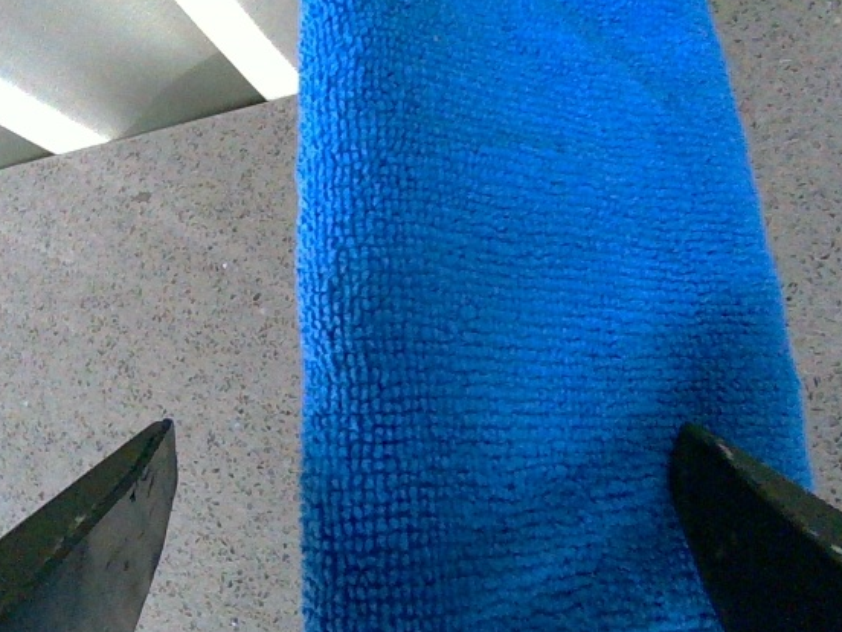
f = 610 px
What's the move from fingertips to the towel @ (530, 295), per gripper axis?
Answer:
2 cm right, 2 cm up and 1 cm forward.
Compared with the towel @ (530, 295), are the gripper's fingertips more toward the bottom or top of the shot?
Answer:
Bottom.
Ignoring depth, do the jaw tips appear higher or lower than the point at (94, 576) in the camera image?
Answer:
Higher.
